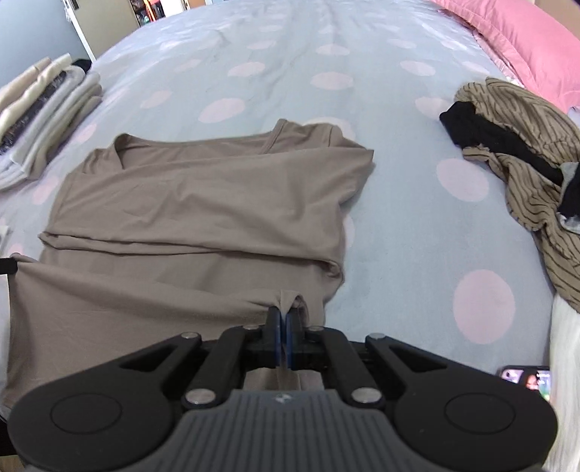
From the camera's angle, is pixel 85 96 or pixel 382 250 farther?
pixel 85 96

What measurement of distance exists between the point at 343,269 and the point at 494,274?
15.4 cm

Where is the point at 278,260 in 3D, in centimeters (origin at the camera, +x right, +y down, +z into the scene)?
(-1.0, 2.1, 24.6)

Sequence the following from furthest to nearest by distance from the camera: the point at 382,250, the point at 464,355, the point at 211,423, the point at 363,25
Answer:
the point at 363,25 > the point at 382,250 > the point at 464,355 > the point at 211,423

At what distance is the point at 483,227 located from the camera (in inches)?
9.73

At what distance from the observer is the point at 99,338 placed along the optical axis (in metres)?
0.193

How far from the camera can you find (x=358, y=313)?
0.220 metres

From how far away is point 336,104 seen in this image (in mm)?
375

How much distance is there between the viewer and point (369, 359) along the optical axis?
8.1cm

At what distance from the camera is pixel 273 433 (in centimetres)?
4.4

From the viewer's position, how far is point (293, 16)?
2.216ft

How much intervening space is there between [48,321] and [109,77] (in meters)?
0.776

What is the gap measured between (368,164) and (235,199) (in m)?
0.145

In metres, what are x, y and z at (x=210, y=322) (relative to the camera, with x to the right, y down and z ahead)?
(-0.056, 0.061, 0.187)

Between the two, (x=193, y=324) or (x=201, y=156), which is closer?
(x=193, y=324)

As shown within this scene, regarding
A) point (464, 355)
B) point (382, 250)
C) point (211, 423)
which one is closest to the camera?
point (211, 423)

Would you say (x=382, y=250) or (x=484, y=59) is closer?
(x=382, y=250)

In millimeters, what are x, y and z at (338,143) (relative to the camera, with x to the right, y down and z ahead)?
(54, -103, 303)

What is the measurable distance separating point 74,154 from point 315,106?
0.447m

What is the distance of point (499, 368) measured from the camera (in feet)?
0.571

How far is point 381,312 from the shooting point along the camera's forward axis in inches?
8.60

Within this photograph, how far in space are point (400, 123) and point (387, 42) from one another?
0.352 m

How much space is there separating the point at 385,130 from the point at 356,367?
0.336 metres
